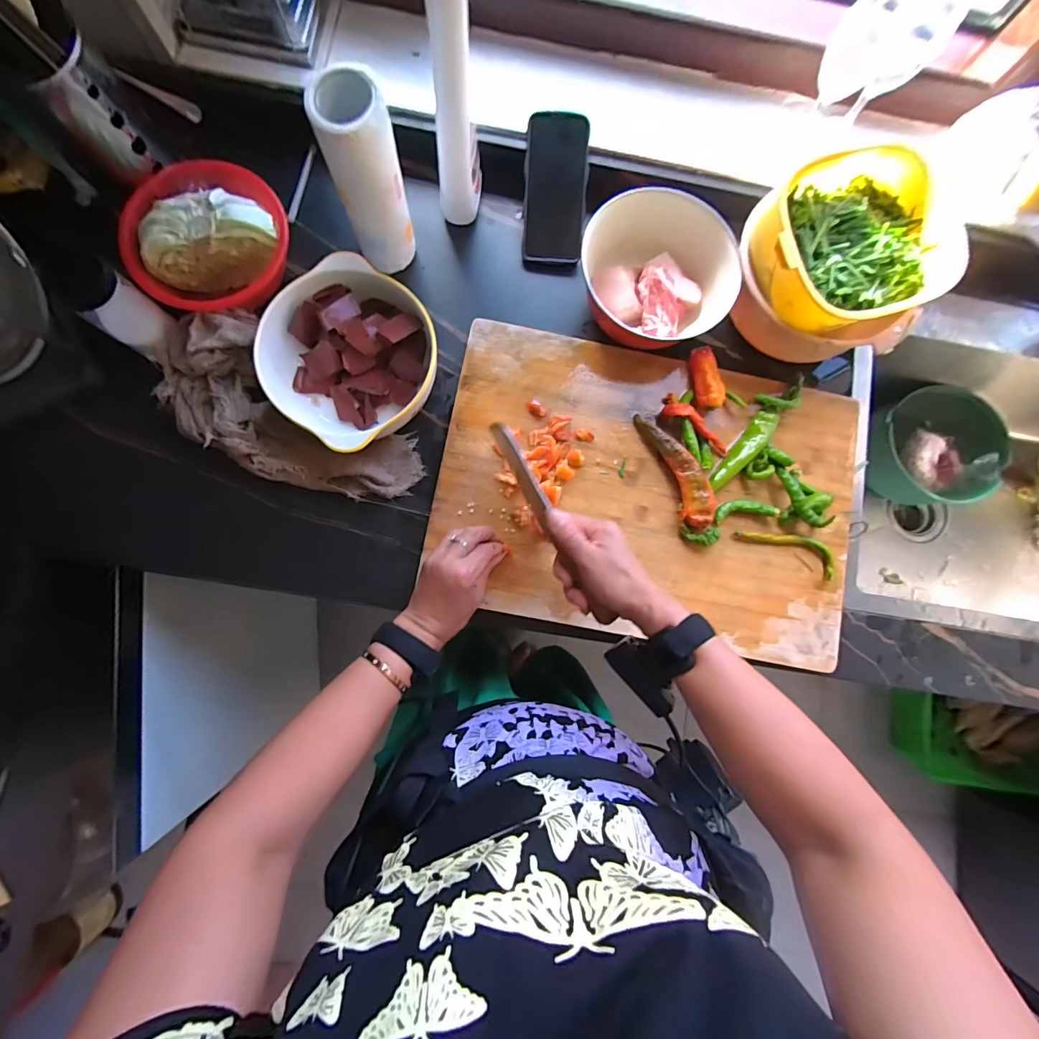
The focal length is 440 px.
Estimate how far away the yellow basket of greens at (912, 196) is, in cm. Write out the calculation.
Edges: (763, 298), (948, 183)
Physical size ~ 23.8 cm
Apparent size = sqrt((948 - 763)**2 + (298 - 183)**2) = 218 px
Distance from the camera = focal length * physical size / apparent size = 440 * 23.8 / 218 = 48.0 cm
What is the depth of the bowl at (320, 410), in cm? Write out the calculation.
Edges: (282, 289), (411, 418)
Physical size ~ 20.5 cm
Apparent size = sqrt((411 - 282)**2 + (418 - 289)**2) = 182 px
Distance from the camera = focal length * physical size / apparent size = 440 * 20.5 / 182 = 49.6 cm
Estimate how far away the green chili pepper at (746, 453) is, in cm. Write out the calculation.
Edges: (774, 411), (715, 492)
Physical size ~ 11.9 cm
Apparent size = sqrt((774 - 715)**2 + (492 - 411)**2) = 100 px
Distance from the camera = focal length * physical size / apparent size = 440 * 11.9 / 100 = 52.4 cm
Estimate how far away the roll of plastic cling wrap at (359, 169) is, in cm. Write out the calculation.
Edges: (329, 66), (406, 267)
Physical size ~ 22.5 cm
Apparent size = sqrt((406 - 329)**2 + (267 - 66)**2) = 215 px
Distance from the camera = focal length * physical size / apparent size = 440 * 22.5 / 215 = 46.0 cm
